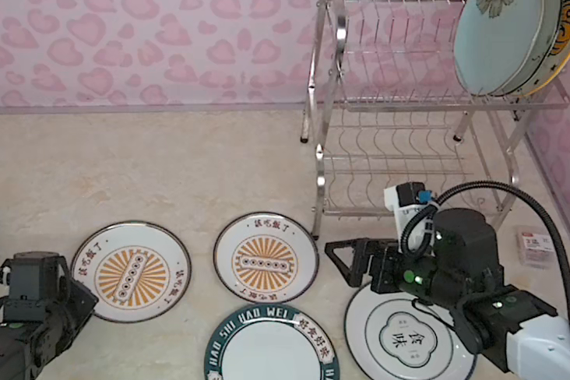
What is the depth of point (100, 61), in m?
1.18
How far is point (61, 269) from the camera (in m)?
0.75
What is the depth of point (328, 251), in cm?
81.3
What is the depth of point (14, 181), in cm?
112.7
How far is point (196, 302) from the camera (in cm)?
95.5
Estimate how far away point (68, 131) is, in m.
1.22
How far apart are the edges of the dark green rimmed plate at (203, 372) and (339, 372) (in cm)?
20.1
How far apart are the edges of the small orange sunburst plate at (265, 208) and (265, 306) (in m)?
0.18
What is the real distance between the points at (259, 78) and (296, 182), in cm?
24.8
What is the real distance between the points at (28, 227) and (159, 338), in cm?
32.7
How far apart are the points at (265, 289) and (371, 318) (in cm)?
17.5
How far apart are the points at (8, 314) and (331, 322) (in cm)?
49.1
